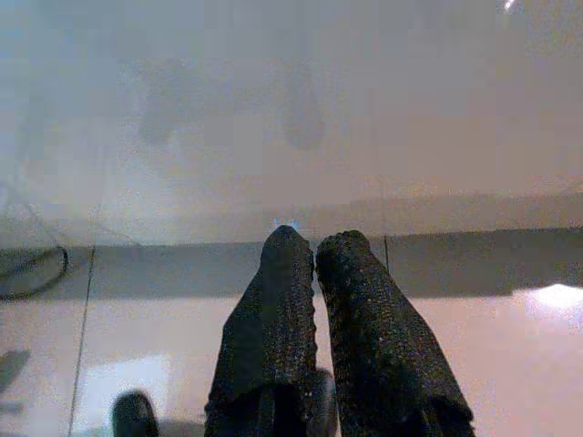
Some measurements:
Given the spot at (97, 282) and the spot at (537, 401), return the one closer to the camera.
The spot at (537, 401)

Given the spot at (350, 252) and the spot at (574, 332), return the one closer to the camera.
The spot at (350, 252)

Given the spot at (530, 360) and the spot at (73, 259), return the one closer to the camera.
The spot at (530, 360)

